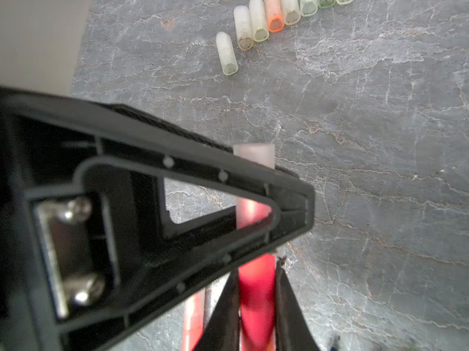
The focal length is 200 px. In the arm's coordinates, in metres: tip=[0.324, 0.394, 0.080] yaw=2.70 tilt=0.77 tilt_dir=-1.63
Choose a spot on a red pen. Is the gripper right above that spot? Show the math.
Red pen: at (257, 291)
Spot straight below the gripper: (254, 281)
Error right in the picture ~ 0.007 m
Error up in the picture ~ 0.001 m
Picture right, in the arm's axes = (cos(yaw), sin(yaw)) = (cos(2.70), sin(2.70)) = (-0.904, 0.427)
Picture up, in the arm's axes = (-sin(yaw), cos(yaw)) = (-0.427, -0.904)
Move = error right * picture right + error up * picture up = 0.007 * (-0.904, 0.427) + 0.001 * (-0.427, -0.904) = (-0.007, 0.002) m
New position = tip + move = (0.324, 0.394) + (-0.007, 0.002) = (0.317, 0.396) m
Distance to move = sqrt((-0.007)**2 + 0.002**2) = 0.007 m
Lined up (within 0.02 m)? 0.007 < 0.02, so yes
